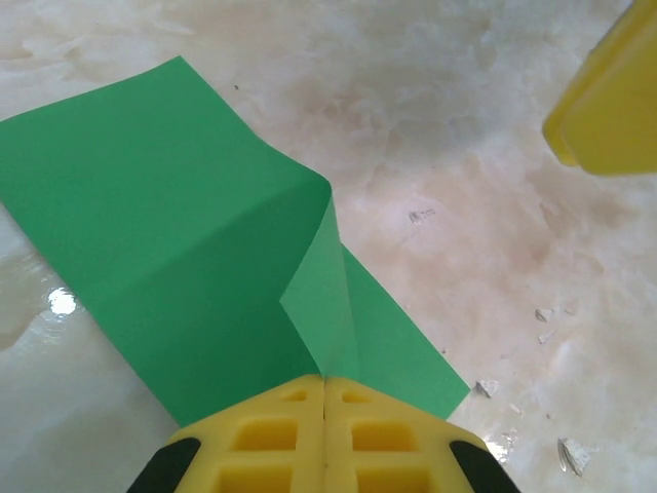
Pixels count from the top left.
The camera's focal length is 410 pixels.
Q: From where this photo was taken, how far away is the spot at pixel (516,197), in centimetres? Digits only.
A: 20.8
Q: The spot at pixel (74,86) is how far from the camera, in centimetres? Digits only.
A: 17.0
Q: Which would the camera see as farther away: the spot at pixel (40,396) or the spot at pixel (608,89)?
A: spot at pixel (40,396)
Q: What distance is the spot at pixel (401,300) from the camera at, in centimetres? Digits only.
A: 16.8
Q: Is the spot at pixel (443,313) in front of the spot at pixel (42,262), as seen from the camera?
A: no
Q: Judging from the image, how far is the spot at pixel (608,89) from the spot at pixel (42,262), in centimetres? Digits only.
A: 16.6
